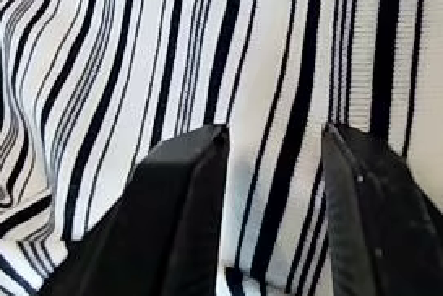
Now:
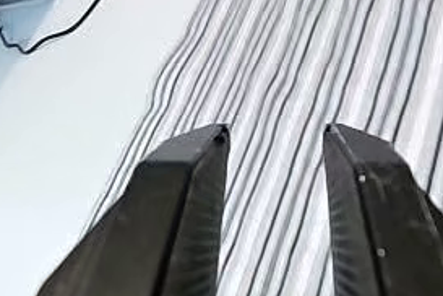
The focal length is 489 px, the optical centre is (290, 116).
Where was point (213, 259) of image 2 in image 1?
on the gripper
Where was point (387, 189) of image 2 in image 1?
on the gripper
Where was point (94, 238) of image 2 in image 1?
on the gripper
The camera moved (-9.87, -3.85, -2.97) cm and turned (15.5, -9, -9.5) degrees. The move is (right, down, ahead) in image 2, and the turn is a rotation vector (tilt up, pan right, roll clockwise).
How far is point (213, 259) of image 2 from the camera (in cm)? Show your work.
Same point in image 1: it moves with the camera, so can't triangulate
Depth by eye ~ 8.2 cm
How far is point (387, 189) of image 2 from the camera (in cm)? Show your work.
Same point in image 1: it moves with the camera, so can't triangulate
Depth by eye ~ 7.1 cm
